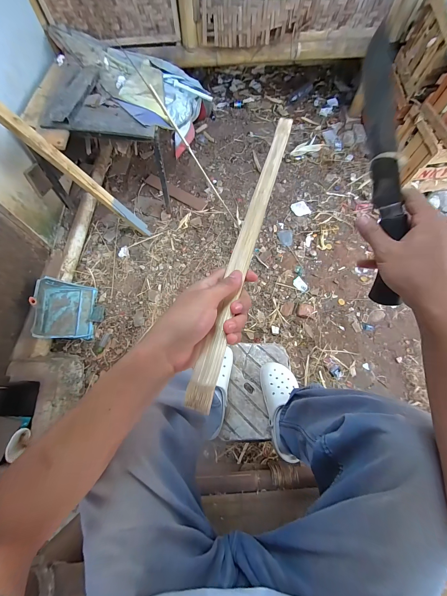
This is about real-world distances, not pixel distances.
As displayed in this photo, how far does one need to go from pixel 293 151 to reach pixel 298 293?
1159mm

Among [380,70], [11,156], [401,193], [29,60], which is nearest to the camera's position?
[401,193]

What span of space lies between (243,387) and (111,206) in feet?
3.681

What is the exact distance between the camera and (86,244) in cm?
137.6

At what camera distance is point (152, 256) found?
1.382m

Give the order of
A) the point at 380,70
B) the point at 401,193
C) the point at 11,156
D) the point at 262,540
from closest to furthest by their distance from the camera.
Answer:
the point at 401,193 < the point at 262,540 < the point at 11,156 < the point at 380,70

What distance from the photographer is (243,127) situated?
1846 mm

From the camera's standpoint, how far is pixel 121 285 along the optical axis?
131.1cm

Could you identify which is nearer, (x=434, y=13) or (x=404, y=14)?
(x=434, y=13)

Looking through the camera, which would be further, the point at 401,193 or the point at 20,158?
the point at 20,158

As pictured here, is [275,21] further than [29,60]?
Yes

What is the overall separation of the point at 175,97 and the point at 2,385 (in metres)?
1.578

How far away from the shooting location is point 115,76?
1.242 m

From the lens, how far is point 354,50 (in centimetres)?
148.8

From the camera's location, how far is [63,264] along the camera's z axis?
4.128ft

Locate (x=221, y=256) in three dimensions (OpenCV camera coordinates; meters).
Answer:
(-0.010, -0.250, 1.398)

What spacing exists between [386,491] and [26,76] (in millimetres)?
1988

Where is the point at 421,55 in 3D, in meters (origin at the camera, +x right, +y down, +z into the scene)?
(1.113, -1.366, 1.310)

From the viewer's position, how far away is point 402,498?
241mm

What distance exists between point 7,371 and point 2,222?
0.639 m

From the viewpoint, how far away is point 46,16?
130.8 cm

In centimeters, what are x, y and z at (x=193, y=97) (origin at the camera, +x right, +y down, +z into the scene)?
(-15.9, -105.8, 122.6)

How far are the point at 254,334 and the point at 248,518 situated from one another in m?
0.707
